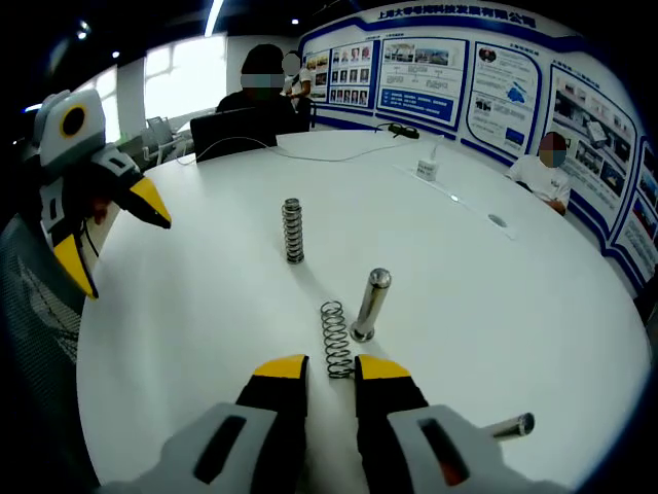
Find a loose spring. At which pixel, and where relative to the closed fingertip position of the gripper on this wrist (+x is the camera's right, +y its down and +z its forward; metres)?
(334, 338), offset (-0.003, -0.006, 0.011)

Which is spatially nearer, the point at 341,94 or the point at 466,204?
the point at 466,204

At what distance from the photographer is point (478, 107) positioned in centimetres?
129.4

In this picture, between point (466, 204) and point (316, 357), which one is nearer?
point (316, 357)

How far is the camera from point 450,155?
2.182ft

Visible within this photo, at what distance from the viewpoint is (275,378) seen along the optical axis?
0.077m

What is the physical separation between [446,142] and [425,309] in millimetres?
2307

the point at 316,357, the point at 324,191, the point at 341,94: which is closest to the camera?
the point at 316,357

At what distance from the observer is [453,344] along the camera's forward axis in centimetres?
13.3

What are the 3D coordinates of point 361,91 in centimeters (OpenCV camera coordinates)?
(40.4, -228.0, 237.0)

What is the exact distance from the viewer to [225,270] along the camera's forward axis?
0.579 feet

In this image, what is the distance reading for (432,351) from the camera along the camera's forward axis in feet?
0.426

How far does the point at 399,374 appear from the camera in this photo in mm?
78

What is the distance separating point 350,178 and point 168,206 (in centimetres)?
31.0

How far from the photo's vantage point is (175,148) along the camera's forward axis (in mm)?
1687

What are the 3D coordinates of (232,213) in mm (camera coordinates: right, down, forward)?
(-125, -52, 249)

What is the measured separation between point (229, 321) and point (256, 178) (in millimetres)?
275

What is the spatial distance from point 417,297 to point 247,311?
0.135 metres
